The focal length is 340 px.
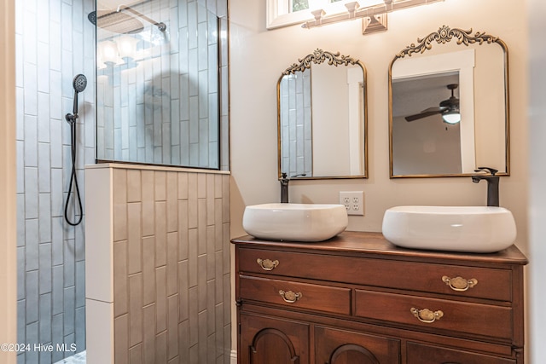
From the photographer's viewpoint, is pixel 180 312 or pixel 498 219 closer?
pixel 498 219

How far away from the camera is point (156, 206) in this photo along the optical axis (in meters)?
1.56

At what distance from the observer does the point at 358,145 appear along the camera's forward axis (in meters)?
1.77

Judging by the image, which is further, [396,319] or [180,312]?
[180,312]

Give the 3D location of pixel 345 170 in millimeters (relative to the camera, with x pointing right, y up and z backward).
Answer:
(383, 58, -1806)

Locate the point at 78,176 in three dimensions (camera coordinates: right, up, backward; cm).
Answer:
(-134, 4, -237)

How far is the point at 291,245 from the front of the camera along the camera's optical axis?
1480 mm

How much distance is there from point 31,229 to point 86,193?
1088mm

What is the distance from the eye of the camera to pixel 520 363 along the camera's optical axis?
113 cm

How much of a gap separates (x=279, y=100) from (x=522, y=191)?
1.25m

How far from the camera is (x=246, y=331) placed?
5.18 feet

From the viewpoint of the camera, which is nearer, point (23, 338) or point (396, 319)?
point (396, 319)

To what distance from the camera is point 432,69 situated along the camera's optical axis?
5.31ft

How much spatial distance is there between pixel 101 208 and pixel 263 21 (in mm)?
1404

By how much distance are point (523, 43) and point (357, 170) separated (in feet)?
2.92

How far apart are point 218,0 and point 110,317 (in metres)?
1.85

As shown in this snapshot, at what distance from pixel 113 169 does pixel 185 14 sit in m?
1.08

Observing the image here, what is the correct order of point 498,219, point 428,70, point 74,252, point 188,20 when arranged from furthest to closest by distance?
1. point 74,252
2. point 188,20
3. point 428,70
4. point 498,219

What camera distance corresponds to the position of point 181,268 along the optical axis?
1.71 m

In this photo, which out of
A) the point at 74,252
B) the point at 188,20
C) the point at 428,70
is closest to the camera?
the point at 428,70

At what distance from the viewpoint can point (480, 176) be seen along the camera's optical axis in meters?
1.43

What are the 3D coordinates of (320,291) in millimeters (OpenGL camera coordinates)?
(195, -451, -1419)

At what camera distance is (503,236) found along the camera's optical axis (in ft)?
3.85
